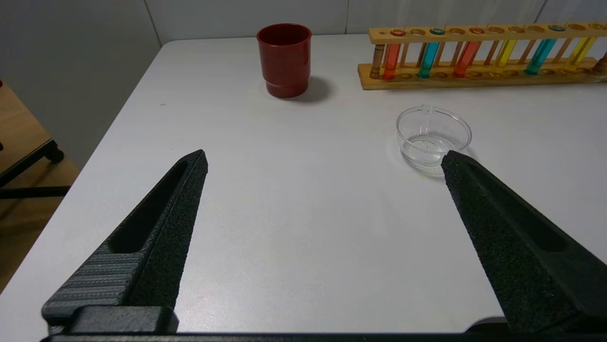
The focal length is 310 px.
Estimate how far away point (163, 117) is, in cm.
46.3
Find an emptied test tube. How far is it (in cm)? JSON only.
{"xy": [547, 44], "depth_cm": 45.9}
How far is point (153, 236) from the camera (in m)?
0.080
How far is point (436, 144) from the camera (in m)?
0.406
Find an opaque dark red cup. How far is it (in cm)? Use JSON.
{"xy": [283, 38], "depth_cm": 49.0}
